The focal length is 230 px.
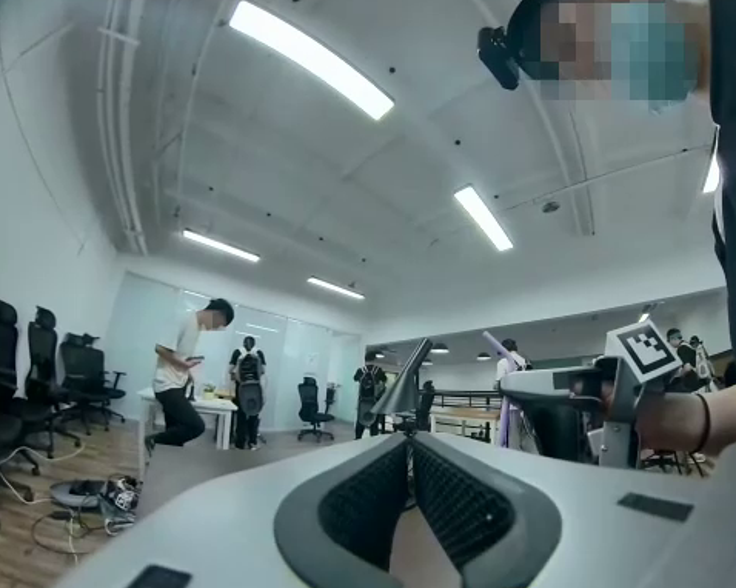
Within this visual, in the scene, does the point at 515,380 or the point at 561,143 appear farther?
the point at 561,143

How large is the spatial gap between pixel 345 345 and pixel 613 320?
6.60 meters

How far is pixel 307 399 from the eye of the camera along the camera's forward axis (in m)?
4.10

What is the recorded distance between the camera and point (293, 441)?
3.55m

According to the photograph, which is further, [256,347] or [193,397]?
[256,347]

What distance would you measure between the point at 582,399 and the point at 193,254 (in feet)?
17.82

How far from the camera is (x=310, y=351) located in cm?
513.1

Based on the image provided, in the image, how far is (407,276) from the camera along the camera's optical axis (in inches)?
218.34

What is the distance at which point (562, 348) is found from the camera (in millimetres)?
4344

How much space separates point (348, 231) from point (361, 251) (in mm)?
663

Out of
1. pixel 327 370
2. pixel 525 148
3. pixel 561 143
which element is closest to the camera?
pixel 561 143

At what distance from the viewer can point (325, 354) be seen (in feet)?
17.52

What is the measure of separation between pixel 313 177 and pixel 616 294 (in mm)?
4842

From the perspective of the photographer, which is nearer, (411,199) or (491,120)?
(491,120)

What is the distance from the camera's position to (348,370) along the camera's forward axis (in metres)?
5.55

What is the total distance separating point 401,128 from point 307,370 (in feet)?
15.39

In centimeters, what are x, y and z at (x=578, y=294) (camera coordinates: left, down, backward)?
(-323.6, -7.1, -275.8)

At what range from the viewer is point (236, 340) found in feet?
13.99

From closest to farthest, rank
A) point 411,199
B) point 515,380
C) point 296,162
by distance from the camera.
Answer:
point 515,380
point 296,162
point 411,199

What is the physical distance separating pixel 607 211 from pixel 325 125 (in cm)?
405.2

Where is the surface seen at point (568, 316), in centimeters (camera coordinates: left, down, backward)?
(-310.1, 28.0, -280.7)

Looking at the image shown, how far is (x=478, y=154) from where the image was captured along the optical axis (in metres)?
2.44

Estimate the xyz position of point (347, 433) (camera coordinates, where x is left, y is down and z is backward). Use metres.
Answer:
(0.474, 2.718, -4.110)
